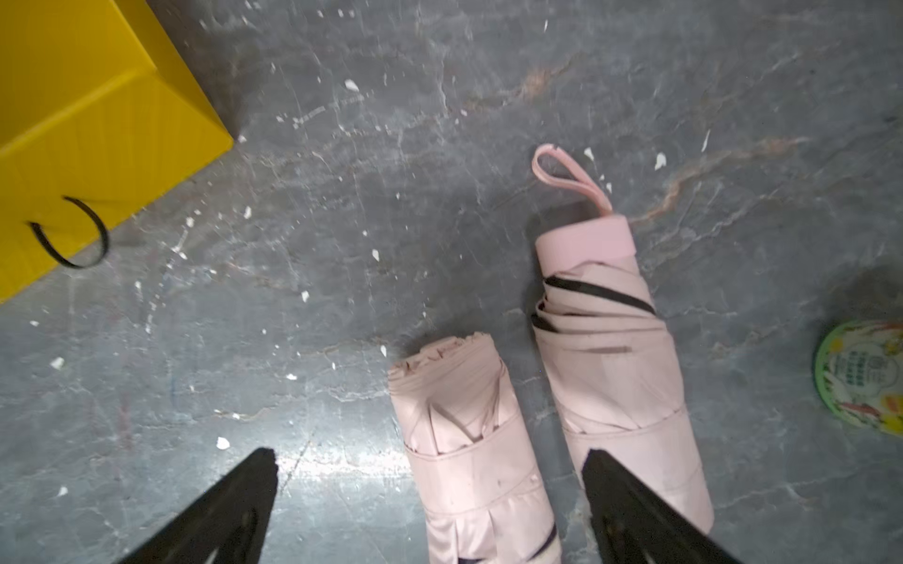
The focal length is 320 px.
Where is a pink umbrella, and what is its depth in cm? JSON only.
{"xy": [603, 339], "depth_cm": 16.6}
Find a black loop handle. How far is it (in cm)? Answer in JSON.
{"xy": [83, 206], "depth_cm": 16.9}
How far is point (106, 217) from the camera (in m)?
0.19
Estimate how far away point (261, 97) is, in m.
0.20
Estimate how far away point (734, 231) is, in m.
0.21
